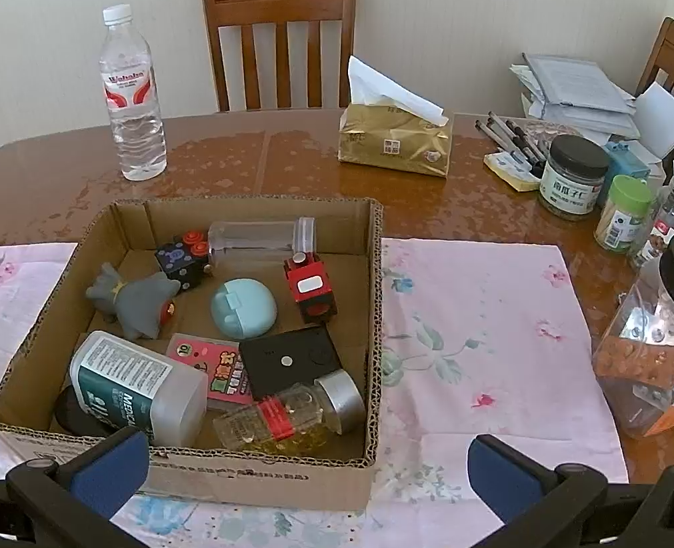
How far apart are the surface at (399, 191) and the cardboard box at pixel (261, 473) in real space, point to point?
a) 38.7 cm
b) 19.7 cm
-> a)
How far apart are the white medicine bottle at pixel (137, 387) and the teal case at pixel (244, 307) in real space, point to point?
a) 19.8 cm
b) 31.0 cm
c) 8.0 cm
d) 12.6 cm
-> d)
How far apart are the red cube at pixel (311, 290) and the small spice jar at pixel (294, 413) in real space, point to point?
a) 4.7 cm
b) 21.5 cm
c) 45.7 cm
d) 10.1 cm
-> d)
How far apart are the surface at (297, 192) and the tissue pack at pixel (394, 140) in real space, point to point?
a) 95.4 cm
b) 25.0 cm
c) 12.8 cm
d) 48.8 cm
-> c)
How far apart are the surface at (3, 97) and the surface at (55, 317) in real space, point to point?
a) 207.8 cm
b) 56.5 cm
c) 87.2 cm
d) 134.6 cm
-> d)
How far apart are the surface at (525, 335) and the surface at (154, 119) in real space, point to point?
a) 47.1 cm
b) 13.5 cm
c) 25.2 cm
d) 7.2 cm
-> a)
